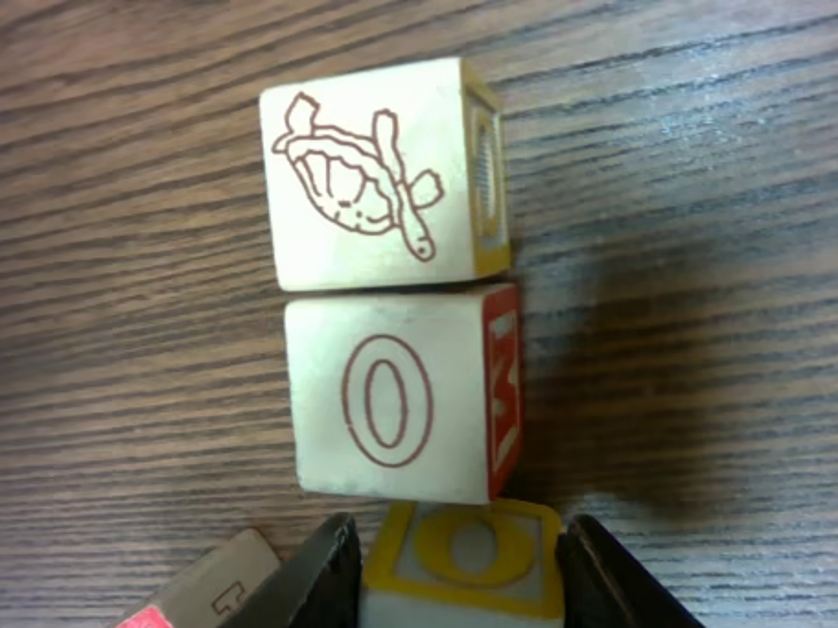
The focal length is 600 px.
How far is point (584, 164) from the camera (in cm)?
10.4
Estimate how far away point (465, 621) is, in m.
0.08
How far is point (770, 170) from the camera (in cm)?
9.6
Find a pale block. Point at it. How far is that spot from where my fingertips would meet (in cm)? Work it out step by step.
Where the fingertips would meet: at (459, 548), depth ≈ 9.5 cm
Pale block: at (463, 590), depth ≈ 8.4 cm
Forward = object depth - fingertip depth = 8.4 - 9.5 = -1.1 cm
Right of the fingertips ≈ 0.1 cm
Down from the fingertips ≈ 0.2 cm
Total distance = sqrt(forward^2 + right^2 + down^2) = sqrt((-1.1)^2 + 0.1^2 + 0.2^2) = 1.1 cm
